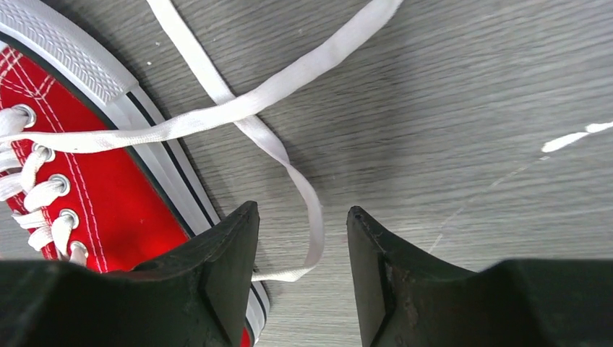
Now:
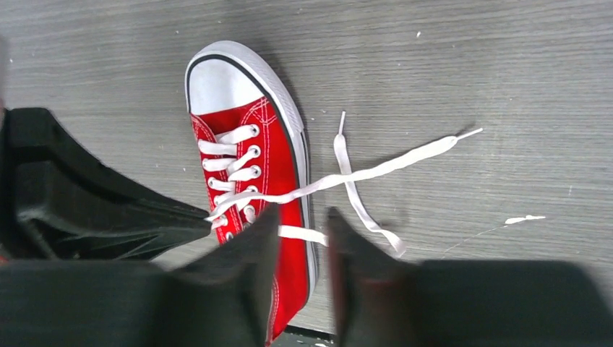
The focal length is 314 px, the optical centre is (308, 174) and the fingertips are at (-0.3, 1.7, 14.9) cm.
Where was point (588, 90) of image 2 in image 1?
out of view
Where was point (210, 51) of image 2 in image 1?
out of view
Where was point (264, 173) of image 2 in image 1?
[75, 182]
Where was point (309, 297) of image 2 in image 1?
[255, 341]
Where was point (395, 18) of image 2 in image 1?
out of view
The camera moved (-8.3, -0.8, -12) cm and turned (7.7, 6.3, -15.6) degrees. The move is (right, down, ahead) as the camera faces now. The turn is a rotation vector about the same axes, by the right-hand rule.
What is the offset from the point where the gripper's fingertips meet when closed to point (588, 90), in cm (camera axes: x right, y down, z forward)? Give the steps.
Match in image 1: out of view, so can't triangulate
Depth by eye ≈ 21.0 cm
Right of the camera ≈ 19.0 cm
Down from the camera ≈ -5.7 cm
From the fingertips = (right, down, depth) - fingertips = (19.0, -5.7, 21.0) - (-0.3, 1.7, 14.9) = (19.3, -7.4, 6.1) cm
Between the fingers? no
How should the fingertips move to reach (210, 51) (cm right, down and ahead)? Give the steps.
Match in image 1: out of view, so can't triangulate
Depth by eye ≈ 23.2 cm
Right of the camera = (x - centre x) · depth / focal length = (210 - 308) · 23.2 / 314 = -7.2 cm
Down from the camera = (y - centre y) · depth / focal length = (51 - 174) · 23.2 / 314 = -9.1 cm
From the fingertips = (right, down, depth) - fingertips = (-7.2, -9.1, 23.2) - (-0.3, 1.7, 14.9) = (-6.9, -10.8, 8.3) cm
Between the fingers? no
